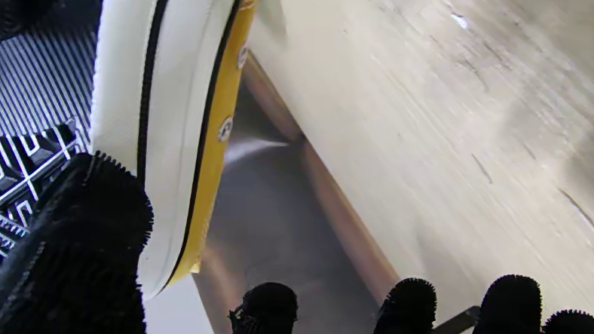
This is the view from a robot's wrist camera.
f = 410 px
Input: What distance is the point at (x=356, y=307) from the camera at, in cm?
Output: Approximately 46.4 centimetres
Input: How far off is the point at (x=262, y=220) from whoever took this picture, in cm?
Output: Approximately 54.2 centimetres
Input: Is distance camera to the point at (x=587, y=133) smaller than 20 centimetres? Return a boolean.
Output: True
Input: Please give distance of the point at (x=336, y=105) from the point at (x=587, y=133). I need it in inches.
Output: Approximately 10.9 inches
